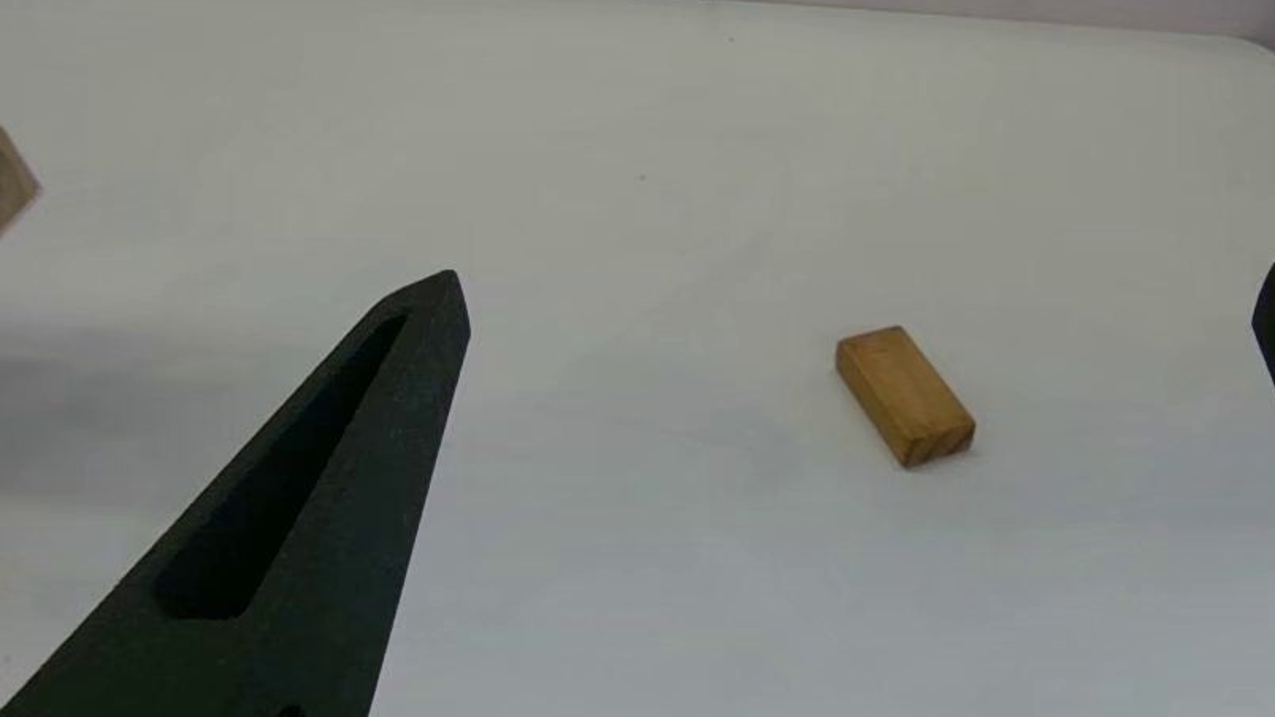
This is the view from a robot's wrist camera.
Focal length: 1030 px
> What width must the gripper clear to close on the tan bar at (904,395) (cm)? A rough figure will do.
3 cm.
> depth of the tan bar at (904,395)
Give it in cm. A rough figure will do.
37 cm.
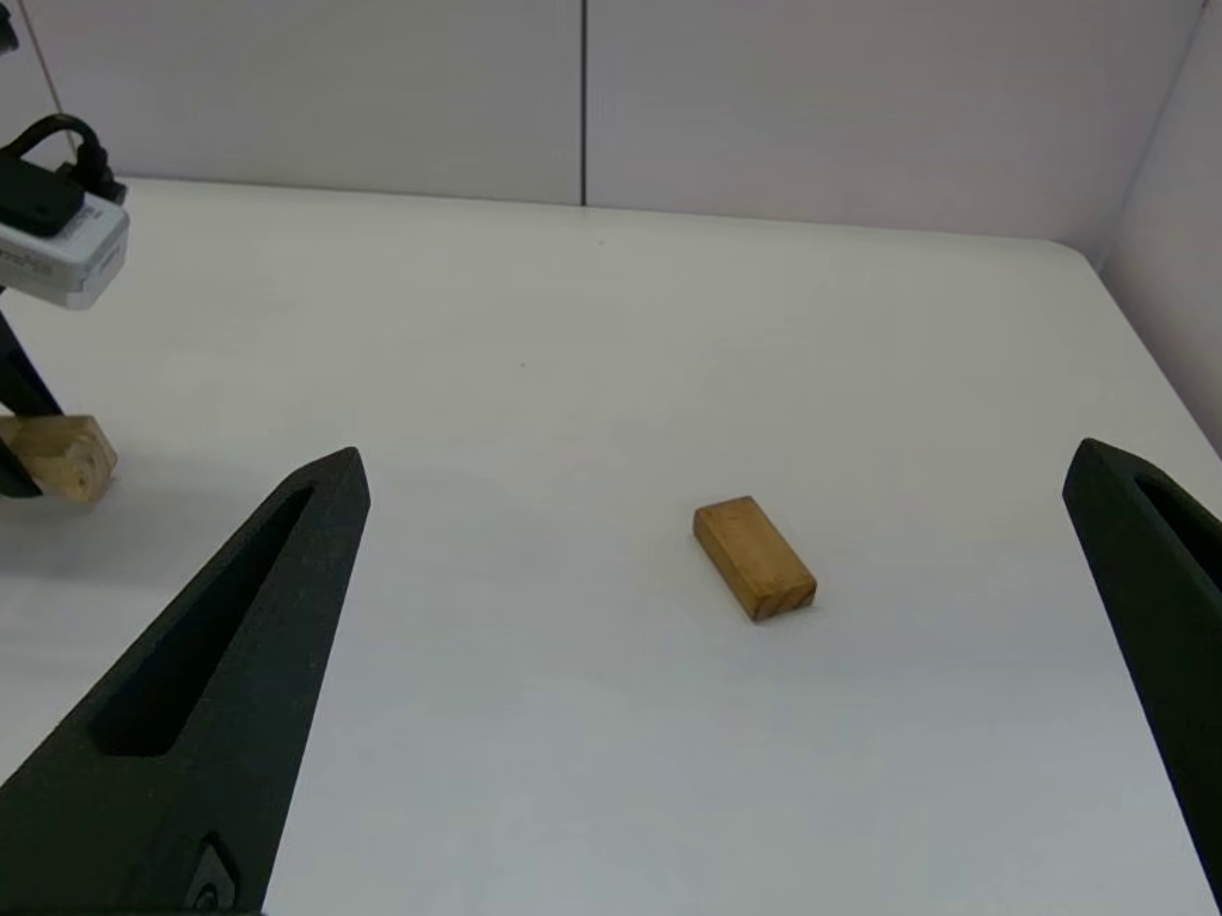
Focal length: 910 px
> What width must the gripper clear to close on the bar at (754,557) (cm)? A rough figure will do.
3 cm.
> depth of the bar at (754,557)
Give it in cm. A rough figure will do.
37 cm.
